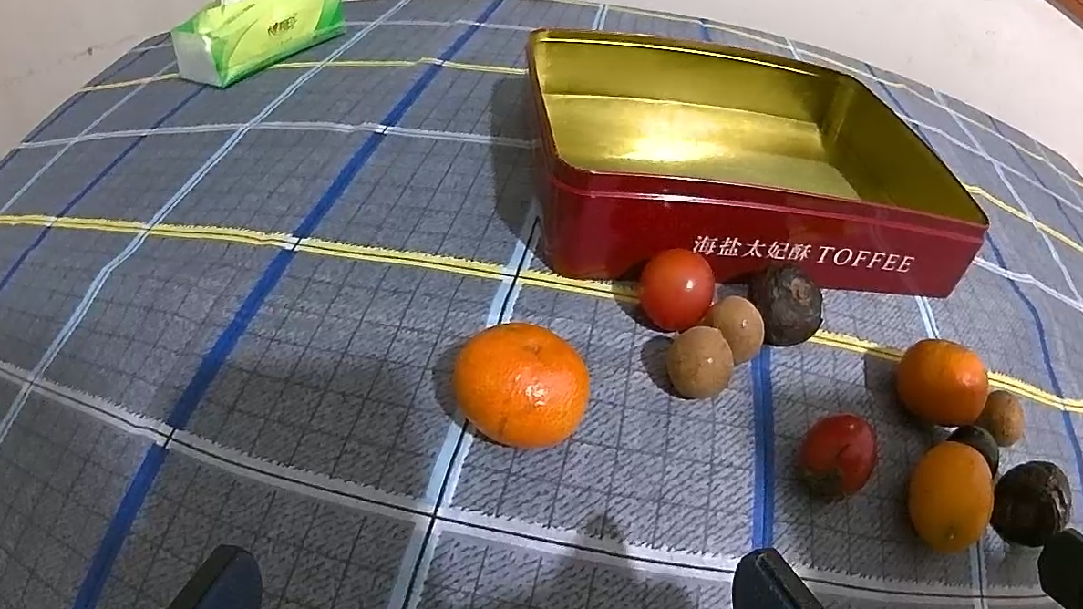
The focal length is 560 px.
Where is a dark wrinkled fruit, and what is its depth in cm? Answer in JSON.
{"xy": [786, 304], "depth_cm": 19.5}
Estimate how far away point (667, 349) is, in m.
0.208
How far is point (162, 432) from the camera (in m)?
0.184
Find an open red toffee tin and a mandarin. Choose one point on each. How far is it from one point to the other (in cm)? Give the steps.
Open red toffee tin: at (758, 231), depth ≈ 20.4 cm
Mandarin: at (521, 386), depth ≈ 15.9 cm
Gap across the image ≈ 11.7 cm
Depth gap = 20.4 − 15.9 = 4.5 cm
Distance = √(gap across the image² + depth gap²) = √(11.7² + 4.5²) = 12.5 cm
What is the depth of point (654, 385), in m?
0.199
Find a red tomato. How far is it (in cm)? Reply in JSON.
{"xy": [678, 288], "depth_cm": 19.5}
